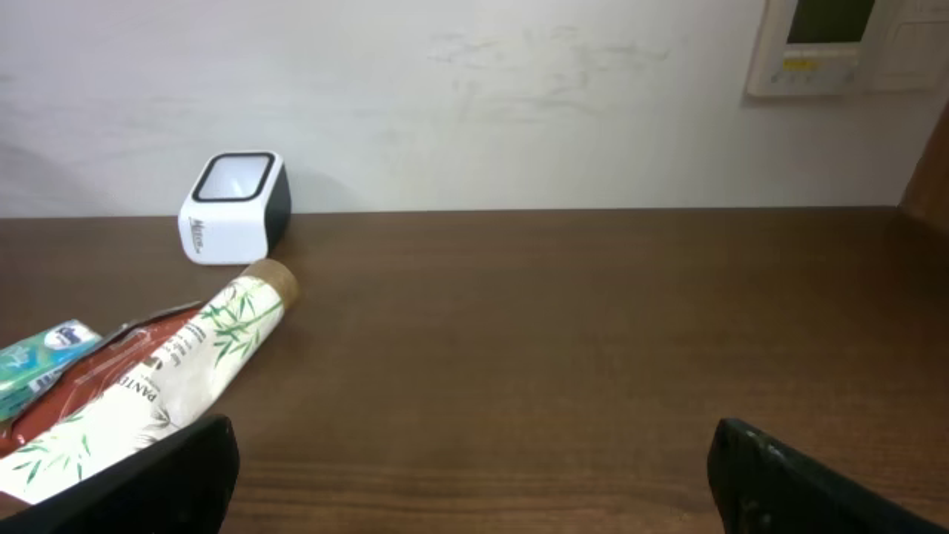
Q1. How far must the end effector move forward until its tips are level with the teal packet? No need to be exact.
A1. 8 inches

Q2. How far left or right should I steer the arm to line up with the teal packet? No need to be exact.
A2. Left: 12 inches

